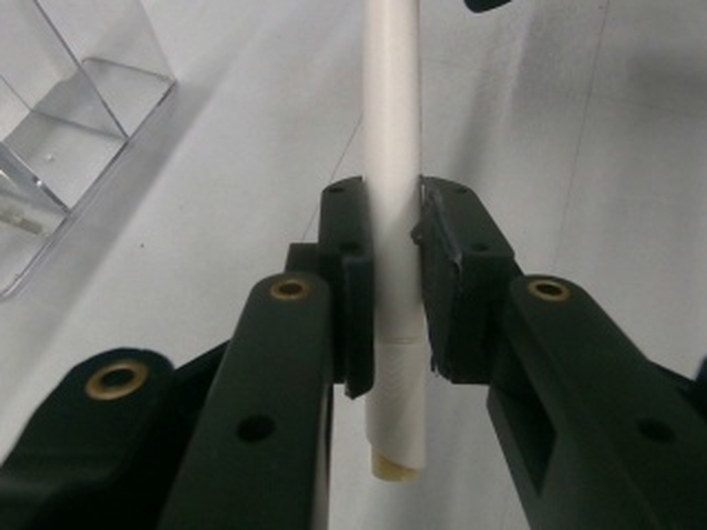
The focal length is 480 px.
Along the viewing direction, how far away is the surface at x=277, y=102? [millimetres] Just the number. 221
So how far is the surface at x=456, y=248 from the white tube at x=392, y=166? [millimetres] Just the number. 22
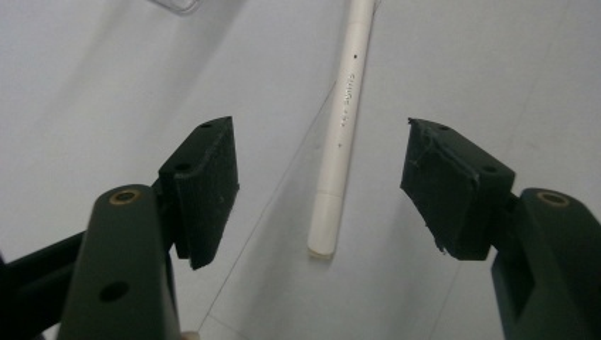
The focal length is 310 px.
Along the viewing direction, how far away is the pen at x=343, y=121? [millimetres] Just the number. 146
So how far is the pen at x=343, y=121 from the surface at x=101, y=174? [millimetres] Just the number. 127
